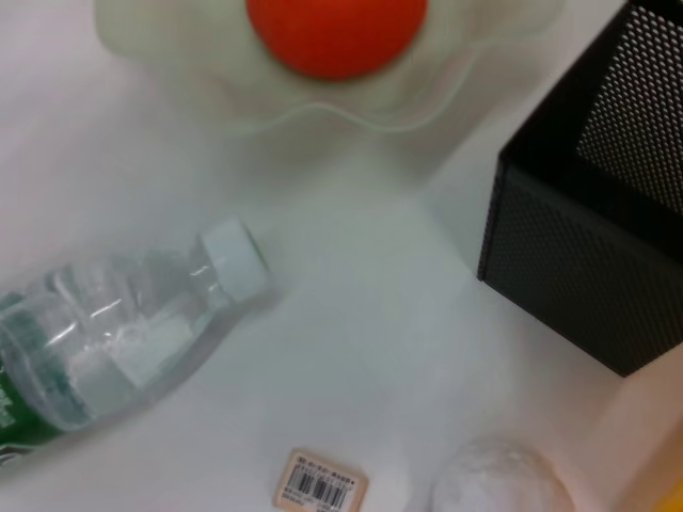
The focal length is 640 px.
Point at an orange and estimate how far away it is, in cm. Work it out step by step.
Location: (335, 33)
Edge pixels: (261, 40), (410, 40)
Size in pixels = 410 − 261 = 149 px
True size ≈ 7.0 cm
Depth = focal length × true size ÷ size in pixels = 640 × 7.0 ÷ 149 = 30.1 cm
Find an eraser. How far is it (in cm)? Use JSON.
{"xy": [318, 482], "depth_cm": 24.6}
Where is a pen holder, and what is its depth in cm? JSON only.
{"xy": [598, 244], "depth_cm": 18.0}
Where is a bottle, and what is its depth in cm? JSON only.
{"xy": [117, 342], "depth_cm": 25.5}
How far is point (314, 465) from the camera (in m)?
0.25
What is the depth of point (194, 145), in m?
0.32
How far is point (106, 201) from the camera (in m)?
0.32
